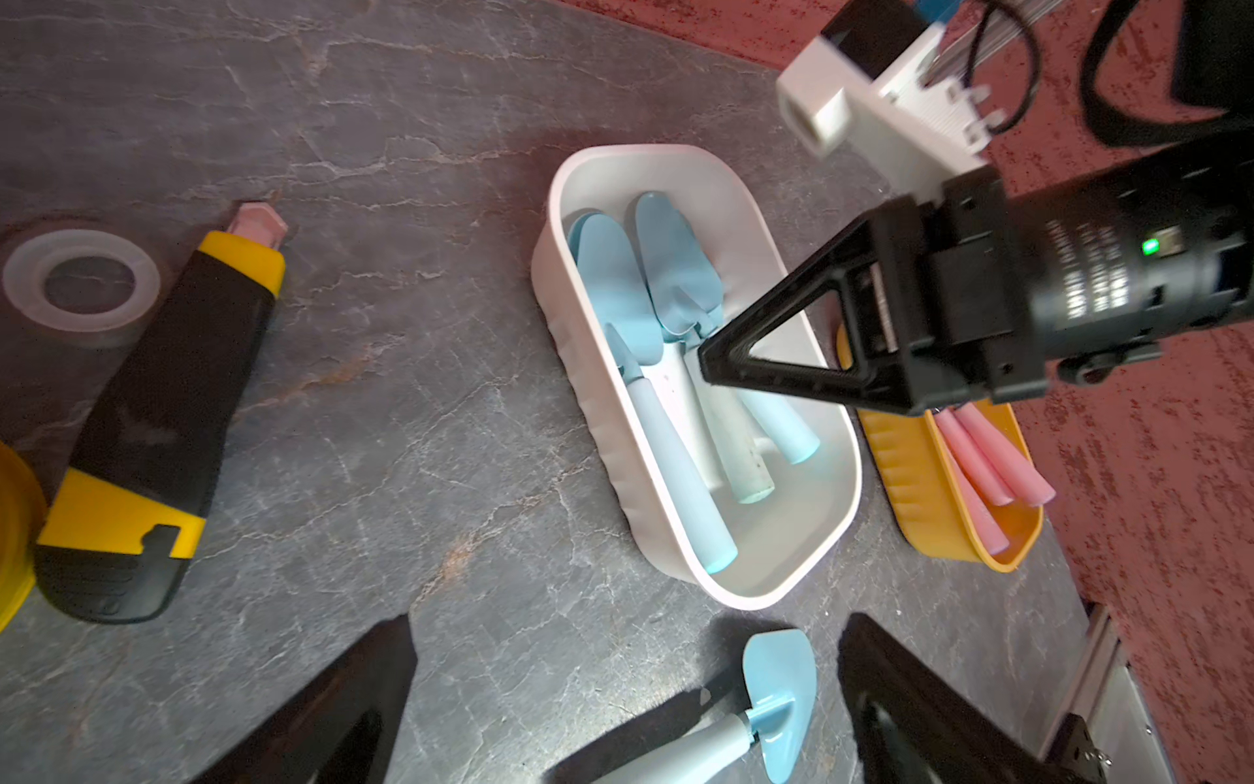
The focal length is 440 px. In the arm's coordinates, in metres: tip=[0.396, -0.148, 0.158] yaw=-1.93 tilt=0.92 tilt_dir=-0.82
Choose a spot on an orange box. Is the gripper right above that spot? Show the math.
Orange box: pixel (902, 475)
Spot straight below the gripper: (471, 589)
Offset right in the image ≈ 0.353 m
Offset up in the image ≈ 0.072 m
Image right, in the arm's axes = (cos(yaw), sin(yaw)) = (cos(-1.93), sin(-1.93)) = (-0.352, -0.936)
Image up, in the arm's axes = (-sin(yaw), cos(yaw)) = (0.936, -0.352)
Move = offset right × image right + offset up × image up = 0.353 × (-0.352, -0.936) + 0.072 × (0.936, -0.352) = (-0.057, -0.356) m
New position = tip + move = (0.396, -0.148) + (-0.057, -0.356) = (0.339, -0.504) m
Distance to move = √((-0.057)² + (-0.356)²) = 0.361 m
Lined up (within 0.02 m)? 0.361 ≥ 0.02, so no
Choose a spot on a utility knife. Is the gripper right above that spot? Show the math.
Utility knife: pixel (157, 421)
Spot straight below the gripper: (471, 589)
Offset right in the image ≈ -0.122 m
Offset up in the image ≈ 0.059 m
Image right, in the arm's axes = (cos(yaw), sin(yaw)) = (cos(-1.93), sin(-1.93)) = (-0.352, -0.936)
Image up, in the arm's axes = (-sin(yaw), cos(yaw)) = (0.936, -0.352)
Move = offset right × image right + offset up × image up = -0.122 × (-0.352, -0.936) + 0.059 × (0.936, -0.352) = (0.098, 0.093) m
New position = tip + move = (0.396, -0.148) + (0.098, 0.093) = (0.494, -0.055) m
Distance to move = √(0.098² + 0.093²) = 0.135 m
Lined up (within 0.02 m)? 0.135 ≥ 0.02, so no
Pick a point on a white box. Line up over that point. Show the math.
White box: pixel (590, 406)
Spot straight below the gripper: (471, 589)
Offset right in the image ≈ 0.051 m
Offset up in the image ≈ 0.087 m
Image right, in the arm's axes = (cos(yaw), sin(yaw)) = (cos(-1.93), sin(-1.93)) = (-0.352, -0.936)
Image up, in the arm's axes = (-sin(yaw), cos(yaw)) = (0.936, -0.352)
Move = offset right × image right + offset up × image up = 0.051 × (-0.352, -0.936) + 0.087 × (0.936, -0.352) = (0.063, -0.078) m
New position = tip + move = (0.396, -0.148) + (0.063, -0.078) = (0.459, -0.226) m
Distance to move = √(0.063² + (-0.078)²) = 0.100 m
Lined up already (within 0.02 m)? 0.100 ≥ 0.02, so no
